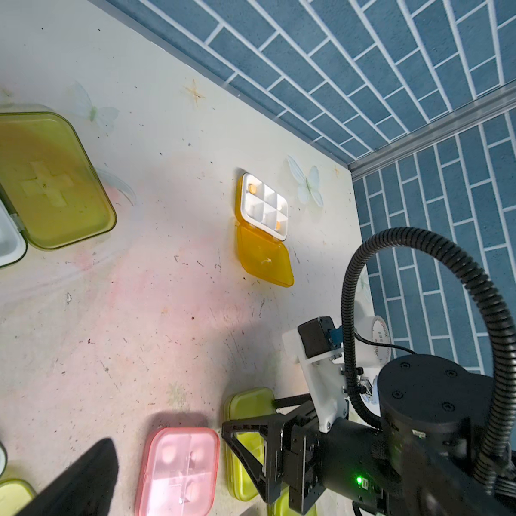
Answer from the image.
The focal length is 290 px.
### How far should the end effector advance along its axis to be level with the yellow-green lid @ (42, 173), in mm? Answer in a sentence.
The axial distance from the jaws to the yellow-green lid @ (42, 173) is 180 millimeters.

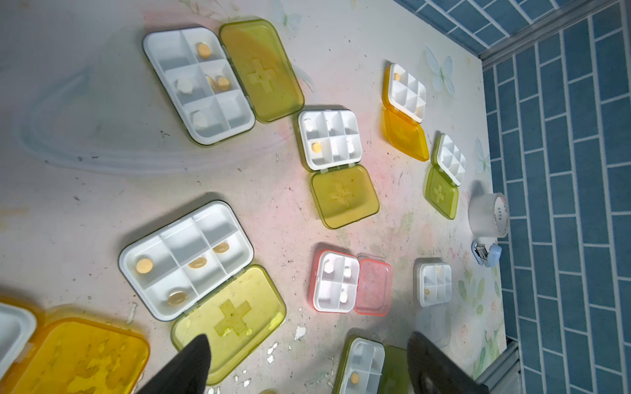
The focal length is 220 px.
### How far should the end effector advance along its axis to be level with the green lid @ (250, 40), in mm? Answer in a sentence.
The axial distance from the jaws to the green lid @ (250, 40) is 237 millimeters.

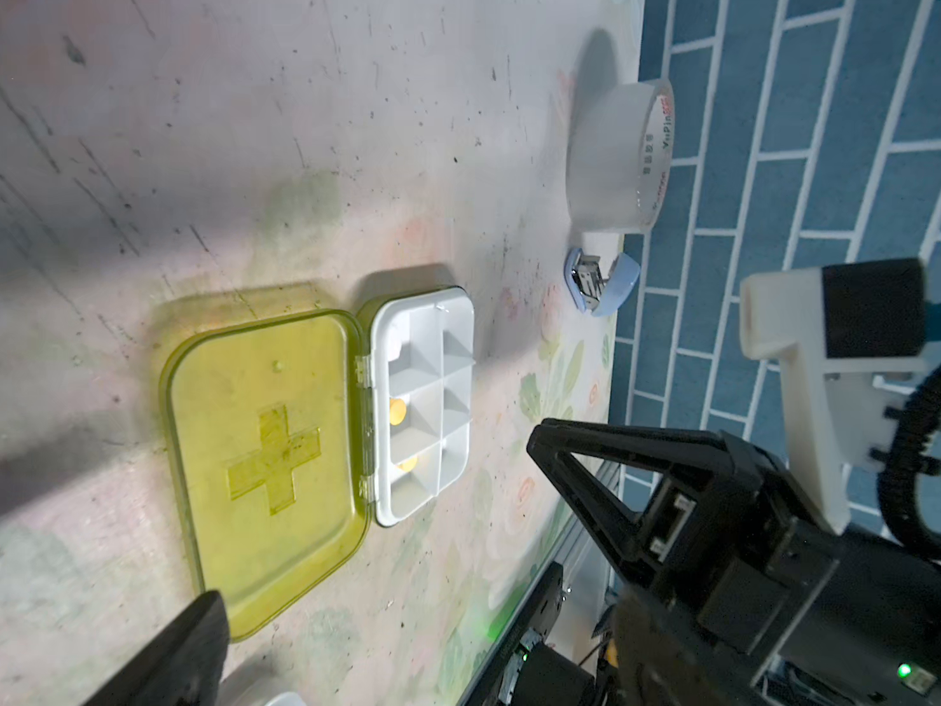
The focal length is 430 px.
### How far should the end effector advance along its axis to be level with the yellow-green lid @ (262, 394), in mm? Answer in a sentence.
The axial distance from the jaws to the yellow-green lid @ (262, 394) is 60 millimeters.

